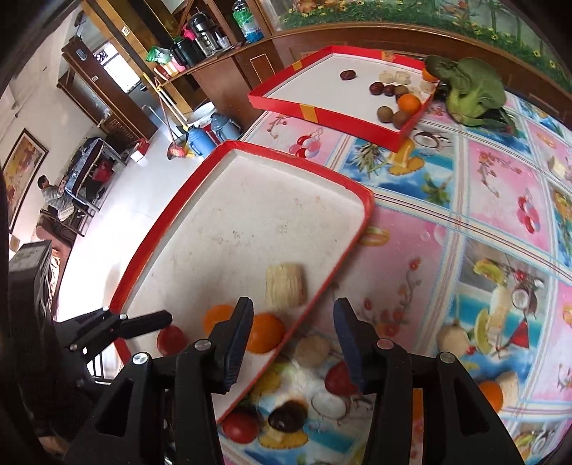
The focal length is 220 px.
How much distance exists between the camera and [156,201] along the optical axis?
170.4cm

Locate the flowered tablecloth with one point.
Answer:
[501, 200]

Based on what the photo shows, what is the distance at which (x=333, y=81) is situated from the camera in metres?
0.301

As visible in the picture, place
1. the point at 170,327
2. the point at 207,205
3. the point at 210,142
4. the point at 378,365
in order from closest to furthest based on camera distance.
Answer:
the point at 378,365, the point at 170,327, the point at 207,205, the point at 210,142

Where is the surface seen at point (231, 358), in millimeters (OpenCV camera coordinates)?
(-23, 43, 75)

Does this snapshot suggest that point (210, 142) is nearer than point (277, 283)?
No

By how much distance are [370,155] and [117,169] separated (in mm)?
4144

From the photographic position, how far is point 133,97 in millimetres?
2497

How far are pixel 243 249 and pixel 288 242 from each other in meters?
0.047

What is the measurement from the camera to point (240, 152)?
0.266 m

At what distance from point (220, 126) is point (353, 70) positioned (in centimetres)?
127.6

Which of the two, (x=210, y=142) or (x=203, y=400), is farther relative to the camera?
(x=210, y=142)

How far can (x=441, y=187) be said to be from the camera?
0.184 meters

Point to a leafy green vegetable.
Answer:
(468, 89)

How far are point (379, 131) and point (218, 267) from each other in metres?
0.228

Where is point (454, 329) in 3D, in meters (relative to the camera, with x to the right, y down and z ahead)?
(0.121, 0.062, 0.122)

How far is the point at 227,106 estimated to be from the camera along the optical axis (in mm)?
1300

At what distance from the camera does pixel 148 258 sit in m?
0.239

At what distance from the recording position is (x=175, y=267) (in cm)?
23.5
